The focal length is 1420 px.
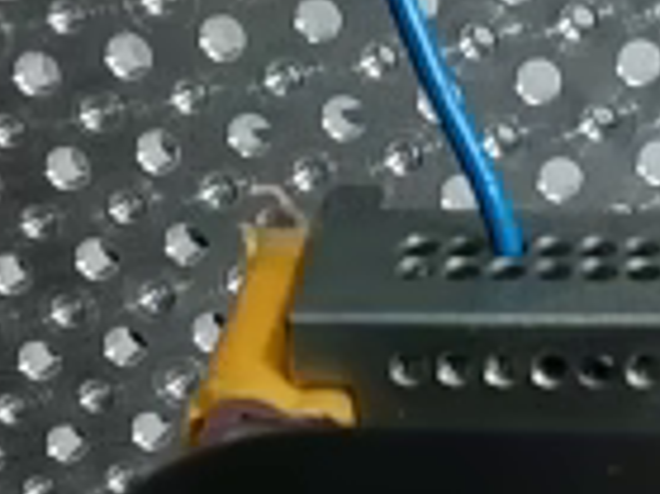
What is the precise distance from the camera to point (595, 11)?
266 millimetres

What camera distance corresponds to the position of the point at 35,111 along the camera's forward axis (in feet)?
1.00

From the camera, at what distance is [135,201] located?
307mm

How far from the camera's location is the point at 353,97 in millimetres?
284

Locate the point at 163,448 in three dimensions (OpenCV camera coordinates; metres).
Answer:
(-0.036, 0.044, 0.324)

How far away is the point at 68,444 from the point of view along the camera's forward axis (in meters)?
0.33

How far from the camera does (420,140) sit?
284 millimetres

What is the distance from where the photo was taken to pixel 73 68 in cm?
29.9

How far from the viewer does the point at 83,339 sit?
32.0 cm

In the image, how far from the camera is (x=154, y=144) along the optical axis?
301 millimetres
